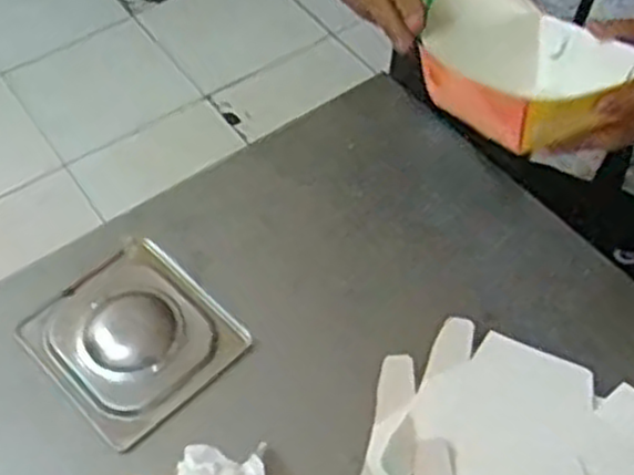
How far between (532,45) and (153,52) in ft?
5.334

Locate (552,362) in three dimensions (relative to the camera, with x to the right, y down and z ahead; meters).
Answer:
(0.202, 0.108, 0.747)

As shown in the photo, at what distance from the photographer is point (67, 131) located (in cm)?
207.4

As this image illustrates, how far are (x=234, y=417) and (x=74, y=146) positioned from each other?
1.450m

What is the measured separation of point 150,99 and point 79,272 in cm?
138.1

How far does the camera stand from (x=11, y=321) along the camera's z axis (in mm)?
800

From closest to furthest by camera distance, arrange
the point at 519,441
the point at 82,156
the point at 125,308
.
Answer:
the point at 519,441 < the point at 125,308 < the point at 82,156

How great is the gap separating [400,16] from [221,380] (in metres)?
0.362

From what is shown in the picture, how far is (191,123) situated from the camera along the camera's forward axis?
2.053 meters

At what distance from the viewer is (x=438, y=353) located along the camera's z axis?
76.9cm

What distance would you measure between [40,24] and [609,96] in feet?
7.324

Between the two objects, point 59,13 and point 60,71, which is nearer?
point 60,71

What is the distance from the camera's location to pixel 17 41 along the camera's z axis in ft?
8.118

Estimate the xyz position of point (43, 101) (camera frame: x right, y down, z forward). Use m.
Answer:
(-0.679, -0.340, 2.068)

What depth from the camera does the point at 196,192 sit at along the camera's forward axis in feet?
2.994

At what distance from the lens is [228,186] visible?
0.915m

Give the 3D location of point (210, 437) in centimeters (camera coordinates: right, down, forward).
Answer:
(-9.5, 17.8, 74.5)

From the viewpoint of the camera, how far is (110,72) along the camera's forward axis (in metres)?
2.108

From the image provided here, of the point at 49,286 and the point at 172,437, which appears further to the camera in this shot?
the point at 49,286

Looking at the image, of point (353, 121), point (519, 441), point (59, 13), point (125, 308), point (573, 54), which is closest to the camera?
point (573, 54)

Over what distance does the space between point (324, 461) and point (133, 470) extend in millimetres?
169

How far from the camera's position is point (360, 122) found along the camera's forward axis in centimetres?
88.8

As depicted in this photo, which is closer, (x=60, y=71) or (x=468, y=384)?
(x=468, y=384)
